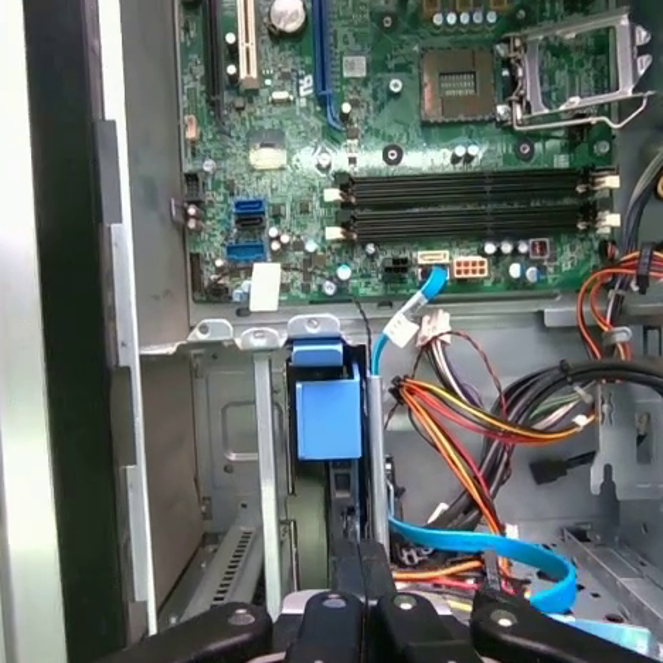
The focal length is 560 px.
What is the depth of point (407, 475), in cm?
34.1
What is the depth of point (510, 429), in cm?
26.2
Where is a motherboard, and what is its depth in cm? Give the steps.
Pixel: (359, 159)
Edges: (183, 151), (612, 151)
Apparent size = 612 - 183 = 429 px
Actual size ~ 24.4 cm
Distance from the camera = focal length * actual size / apparent size = 560 * 24.4 / 429 = 31.9 cm
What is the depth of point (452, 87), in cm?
31.6
